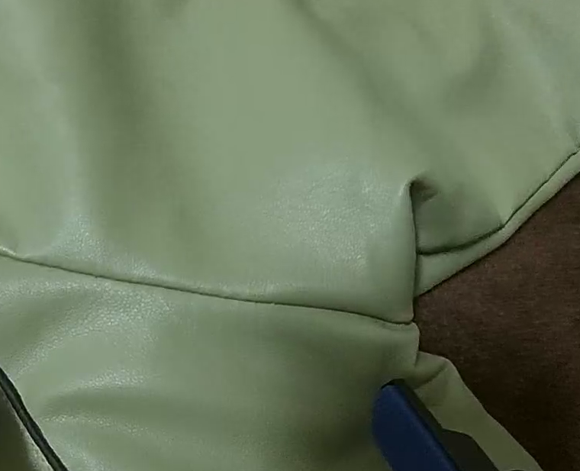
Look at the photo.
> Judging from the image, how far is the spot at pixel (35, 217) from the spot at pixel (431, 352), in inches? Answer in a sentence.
Measured in 3D, the distance from the spot at pixel (35, 217) to the spot at pixel (431, 352) is 4.7 inches.
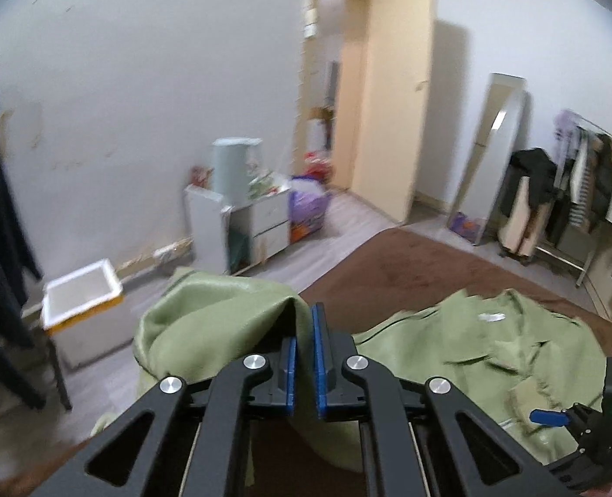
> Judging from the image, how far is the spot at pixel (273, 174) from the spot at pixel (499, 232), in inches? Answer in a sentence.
Measured in 3D, the distance from the spot at pixel (273, 174) to the spot at pixel (499, 232) is 69.4 inches.
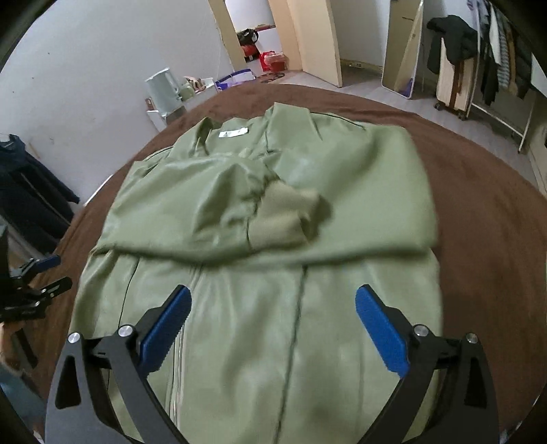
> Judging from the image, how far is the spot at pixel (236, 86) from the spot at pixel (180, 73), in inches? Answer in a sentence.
Measured in 3D, the distance from the spot at pixel (236, 86) to the spot at pixel (180, 73) is 36.7 inches.
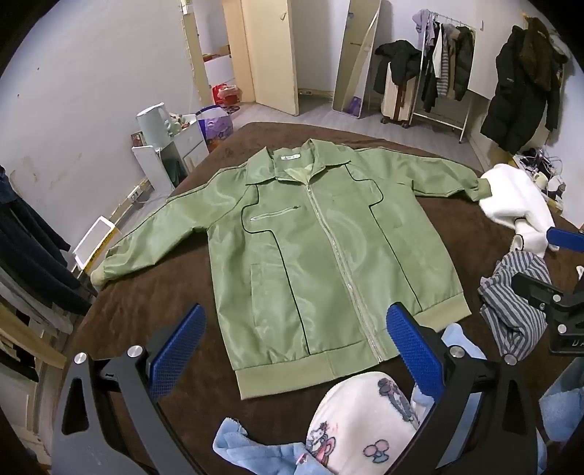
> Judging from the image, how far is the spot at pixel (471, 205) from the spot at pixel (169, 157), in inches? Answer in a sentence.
Measured in 3D, the distance from the spot at pixel (471, 205) to the spot at pixel (169, 157) is 59.6 inches.
